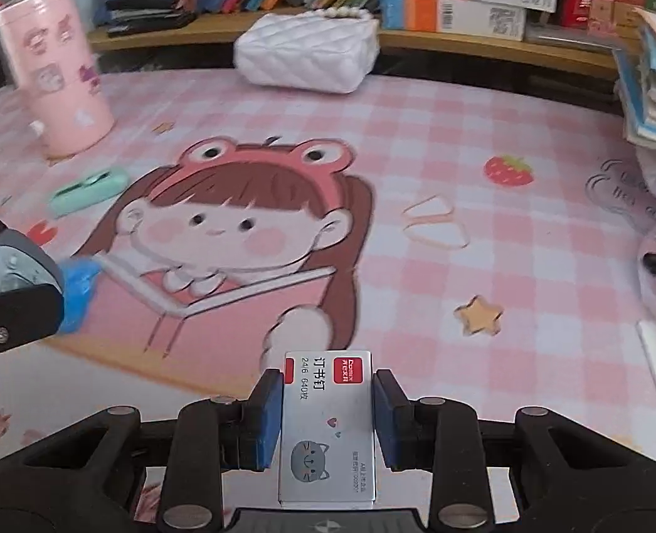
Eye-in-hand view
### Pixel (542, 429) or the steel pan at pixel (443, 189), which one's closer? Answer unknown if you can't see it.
unknown

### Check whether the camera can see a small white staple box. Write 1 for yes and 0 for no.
1

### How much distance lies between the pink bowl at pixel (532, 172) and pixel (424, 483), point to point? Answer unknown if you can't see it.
unknown

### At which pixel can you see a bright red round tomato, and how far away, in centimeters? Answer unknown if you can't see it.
unknown

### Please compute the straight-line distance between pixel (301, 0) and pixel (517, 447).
Around 55.7 centimeters.

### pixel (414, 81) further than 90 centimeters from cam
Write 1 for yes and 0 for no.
0

